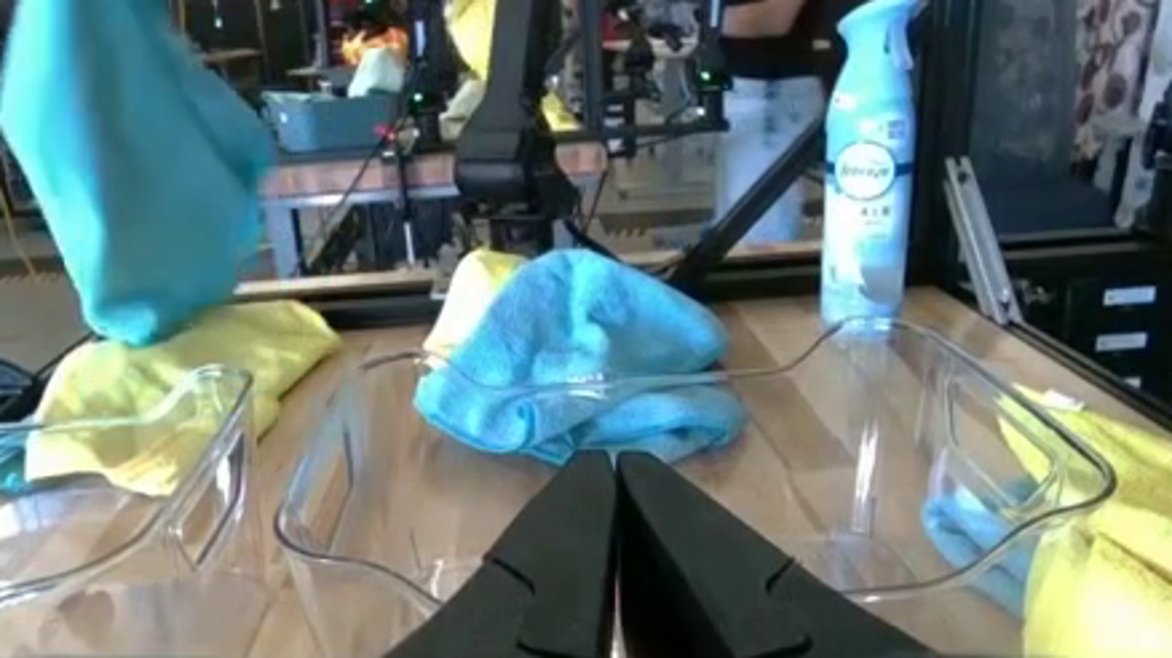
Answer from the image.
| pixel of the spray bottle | (862,153) |
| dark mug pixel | no dark mug in this image |
